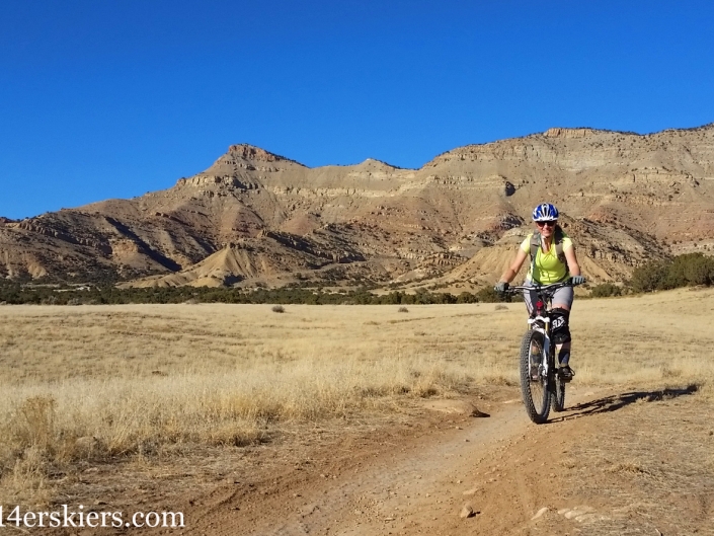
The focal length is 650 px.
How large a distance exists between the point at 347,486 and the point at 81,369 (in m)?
16.5

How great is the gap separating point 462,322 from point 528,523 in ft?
105

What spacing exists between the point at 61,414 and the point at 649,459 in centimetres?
556

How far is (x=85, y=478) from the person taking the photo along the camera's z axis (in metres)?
5.06

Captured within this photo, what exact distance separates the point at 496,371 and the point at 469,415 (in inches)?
204

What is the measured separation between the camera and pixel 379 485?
206 inches

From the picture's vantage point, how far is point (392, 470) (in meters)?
5.66

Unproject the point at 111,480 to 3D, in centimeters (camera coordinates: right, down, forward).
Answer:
(-190, 165, 505)

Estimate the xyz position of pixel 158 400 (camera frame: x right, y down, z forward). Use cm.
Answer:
(-233, 156, 765)

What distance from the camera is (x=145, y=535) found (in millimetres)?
4124

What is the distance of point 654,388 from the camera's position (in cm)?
1064

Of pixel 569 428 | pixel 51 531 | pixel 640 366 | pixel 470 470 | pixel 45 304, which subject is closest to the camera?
pixel 51 531

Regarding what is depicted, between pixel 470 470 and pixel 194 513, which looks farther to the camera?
pixel 470 470

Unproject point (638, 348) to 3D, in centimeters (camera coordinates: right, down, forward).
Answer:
(1080, 307, 2502)

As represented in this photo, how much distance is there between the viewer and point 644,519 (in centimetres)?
388

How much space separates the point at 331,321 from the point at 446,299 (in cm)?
2632

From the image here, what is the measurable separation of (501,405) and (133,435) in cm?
538

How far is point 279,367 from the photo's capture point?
50.6 feet

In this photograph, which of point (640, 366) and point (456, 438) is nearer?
point (456, 438)

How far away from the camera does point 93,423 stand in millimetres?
6431

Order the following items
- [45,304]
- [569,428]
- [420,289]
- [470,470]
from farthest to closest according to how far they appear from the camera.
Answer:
[420,289]
[45,304]
[569,428]
[470,470]

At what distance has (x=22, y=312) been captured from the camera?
119 feet

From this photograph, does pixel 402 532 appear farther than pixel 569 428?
No
